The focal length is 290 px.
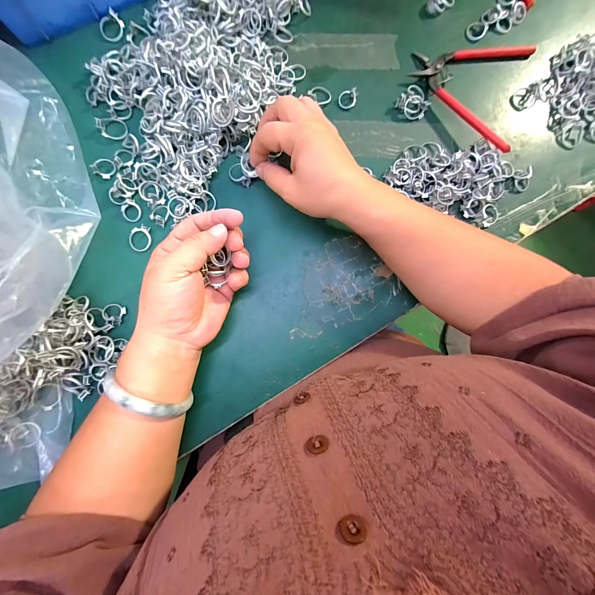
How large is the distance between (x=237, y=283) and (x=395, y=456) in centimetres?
16.4

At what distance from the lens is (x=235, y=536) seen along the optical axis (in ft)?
0.469

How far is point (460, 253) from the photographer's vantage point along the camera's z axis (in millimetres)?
239

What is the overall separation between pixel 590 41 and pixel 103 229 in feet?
1.851

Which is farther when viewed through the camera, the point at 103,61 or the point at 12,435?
the point at 103,61

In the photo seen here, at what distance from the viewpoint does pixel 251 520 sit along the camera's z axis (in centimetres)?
14.6

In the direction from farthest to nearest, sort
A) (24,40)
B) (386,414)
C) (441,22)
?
1. (441,22)
2. (24,40)
3. (386,414)

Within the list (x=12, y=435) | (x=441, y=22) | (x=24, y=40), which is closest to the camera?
(x=12, y=435)

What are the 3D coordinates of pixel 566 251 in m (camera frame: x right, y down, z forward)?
(1.220, -0.209, 1.315)

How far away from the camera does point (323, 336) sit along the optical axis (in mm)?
288

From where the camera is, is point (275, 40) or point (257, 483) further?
point (275, 40)

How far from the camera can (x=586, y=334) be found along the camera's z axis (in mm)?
186

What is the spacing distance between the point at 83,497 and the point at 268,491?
0.456 ft

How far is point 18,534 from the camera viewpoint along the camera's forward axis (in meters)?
0.182

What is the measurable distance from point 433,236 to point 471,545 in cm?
19.7

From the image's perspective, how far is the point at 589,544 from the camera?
111 mm

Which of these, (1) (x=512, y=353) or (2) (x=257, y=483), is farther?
(1) (x=512, y=353)

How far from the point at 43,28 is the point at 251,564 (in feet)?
1.607

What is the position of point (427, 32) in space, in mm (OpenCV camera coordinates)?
(152, -308, 337)

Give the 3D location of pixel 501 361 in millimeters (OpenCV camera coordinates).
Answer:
(146, 46, 208)

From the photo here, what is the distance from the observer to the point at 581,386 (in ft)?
0.536

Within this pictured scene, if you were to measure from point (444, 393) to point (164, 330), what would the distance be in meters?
0.192

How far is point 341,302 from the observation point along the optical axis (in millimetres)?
294
